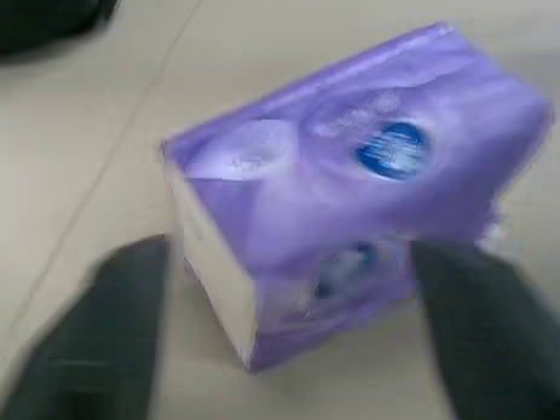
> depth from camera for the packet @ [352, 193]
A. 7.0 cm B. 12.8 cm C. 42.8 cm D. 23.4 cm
B.
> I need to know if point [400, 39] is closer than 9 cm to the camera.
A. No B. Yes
A.
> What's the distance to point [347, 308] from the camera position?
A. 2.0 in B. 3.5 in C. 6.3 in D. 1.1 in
C.
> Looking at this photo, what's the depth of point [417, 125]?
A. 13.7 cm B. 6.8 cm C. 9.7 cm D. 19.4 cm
A.
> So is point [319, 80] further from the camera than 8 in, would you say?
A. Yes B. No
B.
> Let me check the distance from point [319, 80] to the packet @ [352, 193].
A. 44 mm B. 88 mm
A.
